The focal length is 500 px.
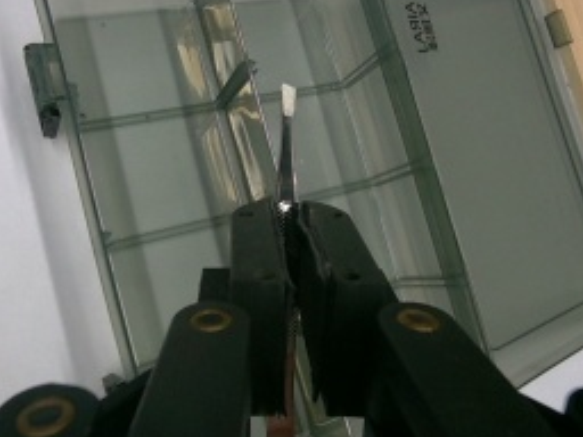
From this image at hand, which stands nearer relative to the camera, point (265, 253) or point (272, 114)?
point (265, 253)

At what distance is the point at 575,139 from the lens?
288 millimetres

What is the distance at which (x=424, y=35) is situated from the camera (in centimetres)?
25.5

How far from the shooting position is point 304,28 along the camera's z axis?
0.767 ft

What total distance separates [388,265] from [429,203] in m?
0.038

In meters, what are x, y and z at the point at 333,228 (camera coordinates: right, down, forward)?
(0.008, 0.002, 0.095)

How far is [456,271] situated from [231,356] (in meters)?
0.157

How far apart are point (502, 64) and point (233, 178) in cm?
16.8

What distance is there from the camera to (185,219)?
0.653 ft

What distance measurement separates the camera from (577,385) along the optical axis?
0.878 feet

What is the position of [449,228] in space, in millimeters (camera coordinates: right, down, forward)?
(61, 4, 199)

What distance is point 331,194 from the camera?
22.7cm

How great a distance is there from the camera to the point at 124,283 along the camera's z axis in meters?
0.186

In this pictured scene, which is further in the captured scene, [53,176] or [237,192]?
[237,192]

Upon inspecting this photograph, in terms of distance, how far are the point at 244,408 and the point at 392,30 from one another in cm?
18.2

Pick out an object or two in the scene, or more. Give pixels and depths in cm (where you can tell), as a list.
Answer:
- clear box [472,146]
- open organizer box [140,112]: 19.8 cm

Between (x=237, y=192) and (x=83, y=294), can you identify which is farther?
(x=237, y=192)

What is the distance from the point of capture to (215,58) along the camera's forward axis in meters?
0.206
